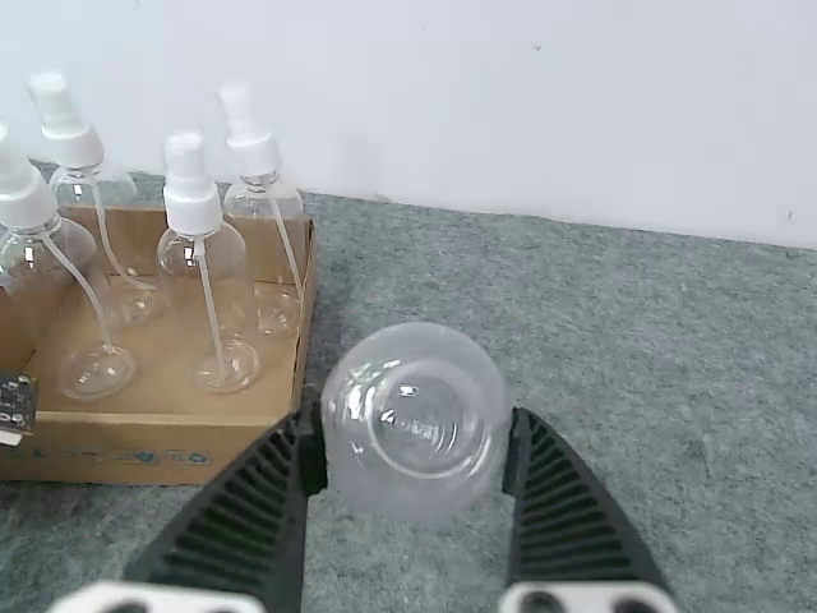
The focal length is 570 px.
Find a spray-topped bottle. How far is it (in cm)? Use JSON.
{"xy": [86, 181], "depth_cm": 29.1}
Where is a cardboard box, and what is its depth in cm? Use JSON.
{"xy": [162, 431], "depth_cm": 24.5}
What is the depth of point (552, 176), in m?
0.450
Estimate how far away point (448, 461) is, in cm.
12.7
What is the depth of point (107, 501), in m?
0.268
